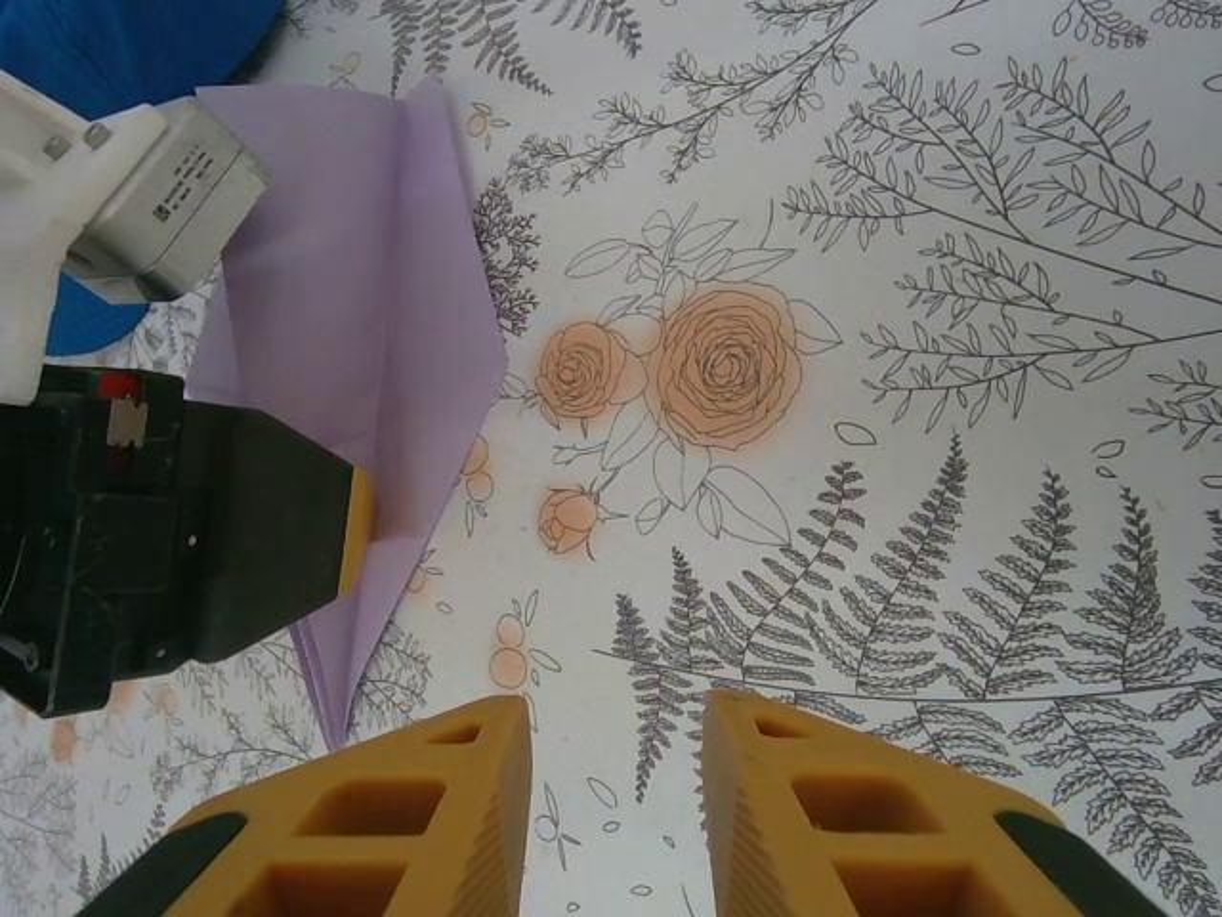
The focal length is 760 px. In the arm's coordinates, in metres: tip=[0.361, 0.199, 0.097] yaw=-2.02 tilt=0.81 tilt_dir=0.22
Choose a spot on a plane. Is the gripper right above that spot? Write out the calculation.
Plane: at (382, 363)
Spot straight below the gripper: (823, 660)
Gap right in the image ≈ -0.138 m
Gap up in the image ≈ 0.086 m
Image right, in the arm's axes = (cos(yaw), sin(yaw)) = (cos(-2.02), sin(-2.02)) = (-0.434, -0.901)
Image up, in the arm's axes = (-sin(yaw), cos(yaw)) = (0.901, -0.434)
Move = gap right * image right + gap up * image up = -0.138 * (-0.434, -0.901) + 0.086 * (0.901, -0.434) = (0.137, 0.087) m
Goal = tip + move = (0.361, 0.199) + (0.137, 0.087) = (0.498, 0.286) m
Length of the move = sqrt(0.137^2 + 0.087^2) = 0.162 m
Lined up (within 0.02 m)? 0.162 >= 0.02, so no
